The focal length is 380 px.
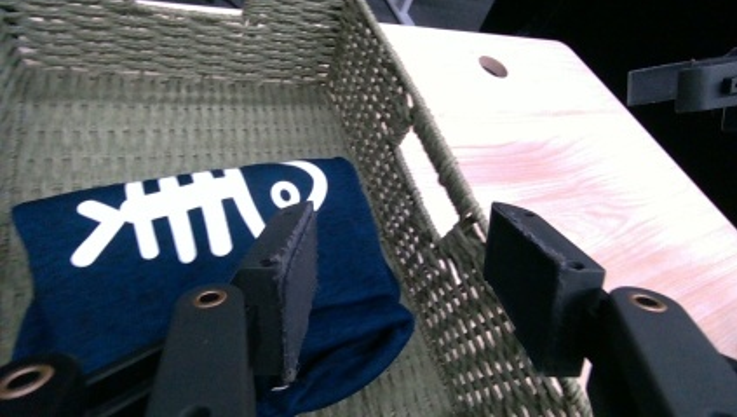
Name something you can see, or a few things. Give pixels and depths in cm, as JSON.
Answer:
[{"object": "basket wall", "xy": [384, 129], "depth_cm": 30.3}, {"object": "cloth", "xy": [131, 260], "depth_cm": 20.9}]

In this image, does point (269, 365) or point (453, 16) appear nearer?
point (269, 365)

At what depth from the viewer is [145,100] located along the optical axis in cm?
32.3

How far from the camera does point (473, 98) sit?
0.50 meters

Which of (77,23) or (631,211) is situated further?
(631,211)

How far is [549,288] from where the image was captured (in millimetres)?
74

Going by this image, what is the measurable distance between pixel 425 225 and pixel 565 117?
16.19 inches

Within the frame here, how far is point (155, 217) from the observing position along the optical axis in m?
0.22

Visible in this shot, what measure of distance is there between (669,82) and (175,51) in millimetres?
386

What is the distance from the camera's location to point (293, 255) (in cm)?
8.1

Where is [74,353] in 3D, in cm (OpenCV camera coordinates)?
(-14.4, 7.1, 18.4)

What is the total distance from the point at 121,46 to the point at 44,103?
7.2cm

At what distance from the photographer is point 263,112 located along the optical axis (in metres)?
0.36

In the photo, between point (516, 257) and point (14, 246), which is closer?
point (516, 257)

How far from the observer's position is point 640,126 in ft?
2.03

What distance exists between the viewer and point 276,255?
77 mm

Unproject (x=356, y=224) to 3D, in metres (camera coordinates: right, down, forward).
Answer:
(-0.009, 0.011, 0.271)
